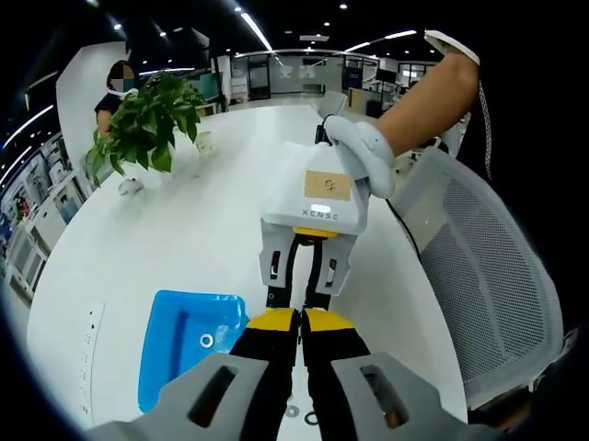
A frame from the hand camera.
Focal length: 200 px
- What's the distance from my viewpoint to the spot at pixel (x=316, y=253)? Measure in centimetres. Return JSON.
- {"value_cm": 17.8}
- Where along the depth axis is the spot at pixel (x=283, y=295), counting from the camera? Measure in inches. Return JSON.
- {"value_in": 6.7}
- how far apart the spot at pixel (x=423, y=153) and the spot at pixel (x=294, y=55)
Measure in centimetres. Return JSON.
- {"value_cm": 663.9}
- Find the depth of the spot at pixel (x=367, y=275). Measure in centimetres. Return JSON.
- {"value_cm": 26.7}
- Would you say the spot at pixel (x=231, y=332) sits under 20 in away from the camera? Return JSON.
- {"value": true}
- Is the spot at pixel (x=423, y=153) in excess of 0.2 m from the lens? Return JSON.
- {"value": true}
